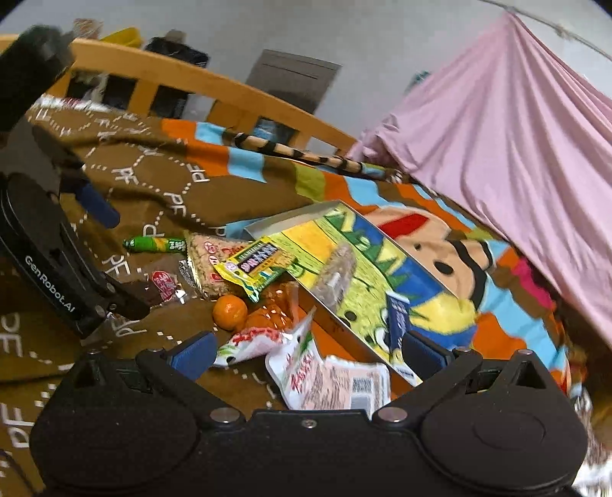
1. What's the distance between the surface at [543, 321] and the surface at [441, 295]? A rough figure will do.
0.25 metres
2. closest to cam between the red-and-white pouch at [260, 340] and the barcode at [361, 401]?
the red-and-white pouch
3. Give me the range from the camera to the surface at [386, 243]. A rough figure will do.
0.53 metres
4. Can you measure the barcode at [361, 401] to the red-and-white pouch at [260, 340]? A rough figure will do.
0.13 metres
